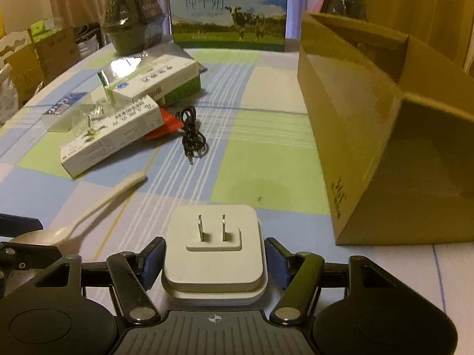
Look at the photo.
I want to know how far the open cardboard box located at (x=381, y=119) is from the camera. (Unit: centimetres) Roughly 11.0 cm.
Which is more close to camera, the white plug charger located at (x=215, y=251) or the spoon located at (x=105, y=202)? The white plug charger, it seems.
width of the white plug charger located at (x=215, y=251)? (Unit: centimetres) Around 5.0 cm across.
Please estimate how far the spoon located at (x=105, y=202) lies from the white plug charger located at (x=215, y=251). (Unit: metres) The distance is about 0.141 m.
